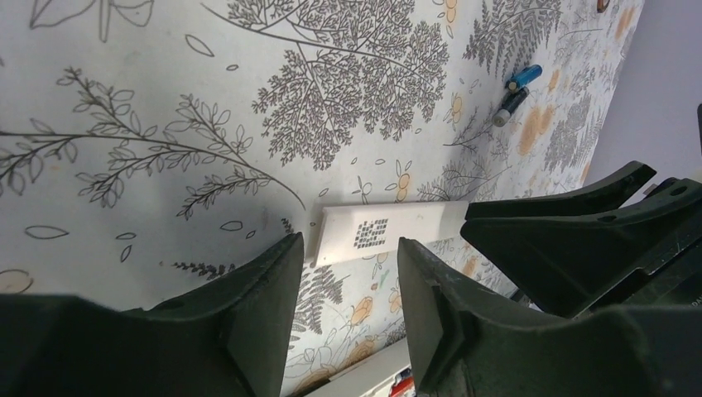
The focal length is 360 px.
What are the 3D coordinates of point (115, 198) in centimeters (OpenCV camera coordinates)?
(-6.5, -0.1, 9.7)

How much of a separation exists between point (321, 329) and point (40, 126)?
0.148 m

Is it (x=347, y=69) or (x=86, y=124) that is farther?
(x=347, y=69)

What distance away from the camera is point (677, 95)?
543 millimetres

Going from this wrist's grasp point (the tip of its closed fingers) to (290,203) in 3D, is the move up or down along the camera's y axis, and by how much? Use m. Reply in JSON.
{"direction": "up", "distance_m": 0.018}

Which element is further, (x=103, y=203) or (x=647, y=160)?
(x=647, y=160)

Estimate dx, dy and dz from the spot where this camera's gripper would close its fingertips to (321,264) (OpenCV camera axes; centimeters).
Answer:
(-1.2, 1.0, 1.7)

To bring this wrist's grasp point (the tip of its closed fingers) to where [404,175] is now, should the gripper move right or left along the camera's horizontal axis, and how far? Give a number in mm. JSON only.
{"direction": "right", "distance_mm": 31}

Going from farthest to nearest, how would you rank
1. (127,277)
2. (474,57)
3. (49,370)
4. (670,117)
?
(670,117)
(474,57)
(127,277)
(49,370)

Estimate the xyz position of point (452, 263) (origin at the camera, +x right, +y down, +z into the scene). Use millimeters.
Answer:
(83, 51, 295)

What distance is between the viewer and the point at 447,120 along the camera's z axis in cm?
21.4

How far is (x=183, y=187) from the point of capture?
11.0 centimetres

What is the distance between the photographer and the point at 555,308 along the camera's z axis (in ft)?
0.695

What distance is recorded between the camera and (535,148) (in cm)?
36.1

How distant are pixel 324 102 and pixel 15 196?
9.6 centimetres

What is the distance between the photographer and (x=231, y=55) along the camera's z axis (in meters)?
0.107

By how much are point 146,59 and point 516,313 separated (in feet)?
0.352

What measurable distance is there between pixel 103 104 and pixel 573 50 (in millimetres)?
406

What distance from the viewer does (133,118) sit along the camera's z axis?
0.309ft

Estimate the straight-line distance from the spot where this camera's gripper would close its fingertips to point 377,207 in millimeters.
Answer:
41

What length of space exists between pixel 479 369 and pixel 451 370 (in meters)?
0.013

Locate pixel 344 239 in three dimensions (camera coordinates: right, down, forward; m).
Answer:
(-0.004, 0.018, 0.171)

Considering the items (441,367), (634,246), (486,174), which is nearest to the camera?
(441,367)

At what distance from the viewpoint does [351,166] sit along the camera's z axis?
0.164 meters

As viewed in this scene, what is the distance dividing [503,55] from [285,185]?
0.190 m

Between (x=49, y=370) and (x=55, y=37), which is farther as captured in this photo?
(x=55, y=37)

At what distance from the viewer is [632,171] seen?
232 millimetres
